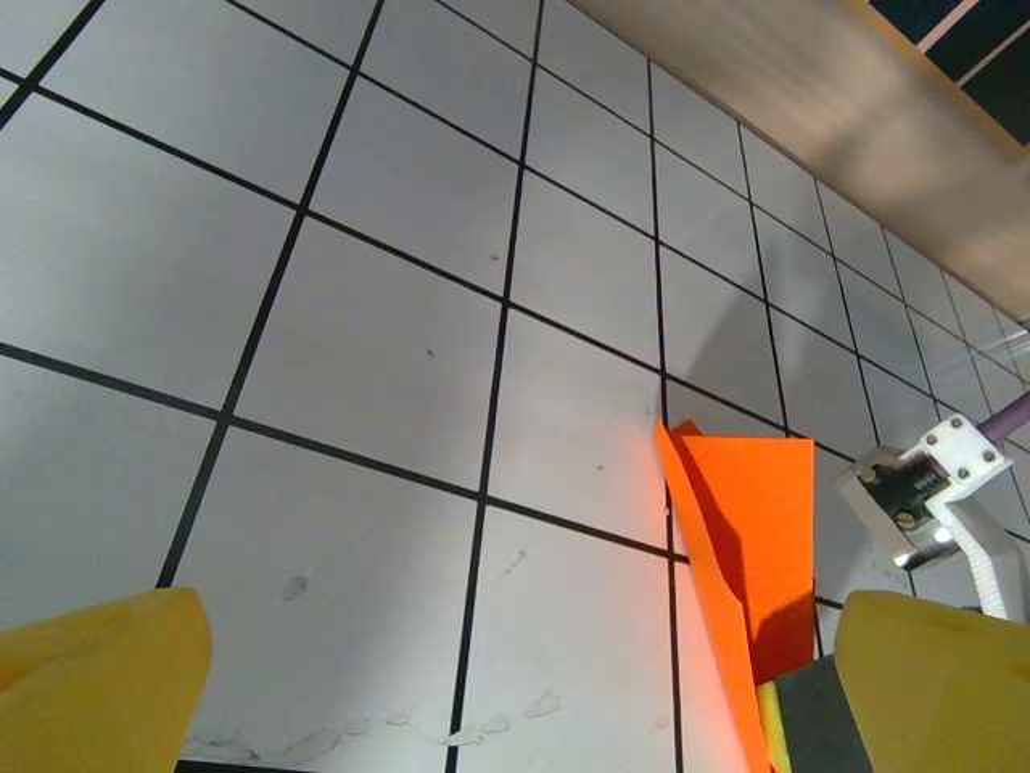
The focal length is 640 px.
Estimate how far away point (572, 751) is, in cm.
22.8
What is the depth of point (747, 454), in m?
0.29
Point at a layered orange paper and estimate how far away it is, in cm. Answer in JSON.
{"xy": [742, 490], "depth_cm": 29.1}
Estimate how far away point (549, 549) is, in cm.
25.9
